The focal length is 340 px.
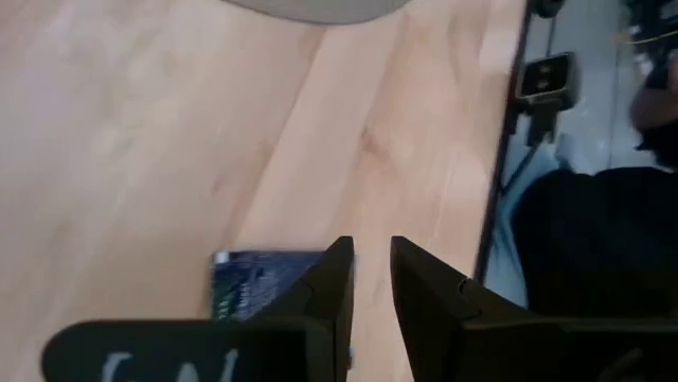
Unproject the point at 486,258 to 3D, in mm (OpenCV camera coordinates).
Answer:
(122, 54, 288)

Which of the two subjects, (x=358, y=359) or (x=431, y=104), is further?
(x=431, y=104)

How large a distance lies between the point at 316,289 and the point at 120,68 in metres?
0.118

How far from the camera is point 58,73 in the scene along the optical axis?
11.6 centimetres

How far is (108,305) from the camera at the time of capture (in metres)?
0.122

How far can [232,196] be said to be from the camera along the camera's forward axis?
153 millimetres

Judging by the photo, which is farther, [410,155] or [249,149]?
[410,155]

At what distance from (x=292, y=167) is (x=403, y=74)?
11.1 centimetres

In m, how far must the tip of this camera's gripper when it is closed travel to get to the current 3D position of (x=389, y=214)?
0.110

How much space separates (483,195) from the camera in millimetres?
293

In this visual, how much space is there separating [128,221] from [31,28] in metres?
0.071

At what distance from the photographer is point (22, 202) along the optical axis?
0.109 m

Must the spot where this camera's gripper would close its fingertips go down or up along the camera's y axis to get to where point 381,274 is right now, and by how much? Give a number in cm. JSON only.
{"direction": "down", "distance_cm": 3.0}

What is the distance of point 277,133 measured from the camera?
0.169 metres

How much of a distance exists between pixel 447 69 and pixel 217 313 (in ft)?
0.774

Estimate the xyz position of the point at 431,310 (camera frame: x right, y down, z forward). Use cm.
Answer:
(1.8, 2.3, 6.9)

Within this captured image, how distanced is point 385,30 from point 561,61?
18.6 cm

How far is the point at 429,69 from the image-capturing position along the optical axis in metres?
0.253

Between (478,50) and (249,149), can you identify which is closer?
(249,149)

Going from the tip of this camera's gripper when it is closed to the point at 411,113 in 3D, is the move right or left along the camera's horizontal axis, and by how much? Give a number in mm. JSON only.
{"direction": "right", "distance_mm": 38}

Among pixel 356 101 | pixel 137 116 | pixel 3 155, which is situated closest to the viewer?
pixel 3 155

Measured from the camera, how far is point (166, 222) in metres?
0.136

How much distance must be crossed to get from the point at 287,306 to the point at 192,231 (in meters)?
0.094

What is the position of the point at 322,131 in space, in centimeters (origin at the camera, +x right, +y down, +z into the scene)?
(-1.0, -3.4, 18.7)

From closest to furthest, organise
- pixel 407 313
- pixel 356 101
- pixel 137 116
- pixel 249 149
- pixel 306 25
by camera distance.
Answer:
pixel 407 313 → pixel 137 116 → pixel 249 149 → pixel 306 25 → pixel 356 101

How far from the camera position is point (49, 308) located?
11.2 cm

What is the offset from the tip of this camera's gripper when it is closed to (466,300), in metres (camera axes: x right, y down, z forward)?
(0.013, 0.001, -0.045)
